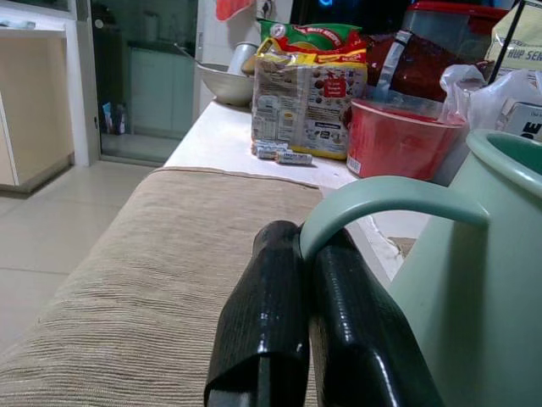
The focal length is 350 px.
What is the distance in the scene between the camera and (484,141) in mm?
94

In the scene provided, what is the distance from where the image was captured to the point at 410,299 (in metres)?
0.12

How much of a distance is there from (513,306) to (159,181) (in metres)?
0.29

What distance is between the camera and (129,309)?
6.74 inches

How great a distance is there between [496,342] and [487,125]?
344 millimetres

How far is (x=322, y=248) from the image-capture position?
0.262 feet

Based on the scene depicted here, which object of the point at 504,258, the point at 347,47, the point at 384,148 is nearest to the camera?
the point at 504,258

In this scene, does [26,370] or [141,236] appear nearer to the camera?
[26,370]

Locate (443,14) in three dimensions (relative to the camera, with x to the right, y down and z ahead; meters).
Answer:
(0.239, -0.263, 0.482)

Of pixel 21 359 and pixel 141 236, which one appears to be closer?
pixel 21 359

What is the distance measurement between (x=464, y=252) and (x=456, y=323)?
21 millimetres

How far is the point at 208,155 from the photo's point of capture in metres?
0.41

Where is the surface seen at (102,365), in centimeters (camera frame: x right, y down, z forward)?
(-7.0, 6.7, 14.1)

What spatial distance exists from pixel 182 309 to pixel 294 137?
0.33 meters

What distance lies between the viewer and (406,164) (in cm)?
38.2

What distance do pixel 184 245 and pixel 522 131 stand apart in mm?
349

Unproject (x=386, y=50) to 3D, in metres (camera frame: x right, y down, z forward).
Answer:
(0.153, -0.205, 0.465)

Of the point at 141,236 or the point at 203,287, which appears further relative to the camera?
the point at 141,236

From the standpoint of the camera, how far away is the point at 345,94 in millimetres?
430

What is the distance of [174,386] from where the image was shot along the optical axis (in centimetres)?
13.9

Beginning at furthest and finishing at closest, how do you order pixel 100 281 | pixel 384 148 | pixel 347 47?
pixel 347 47 > pixel 384 148 > pixel 100 281

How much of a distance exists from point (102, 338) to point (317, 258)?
123 millimetres

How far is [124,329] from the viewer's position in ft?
0.52
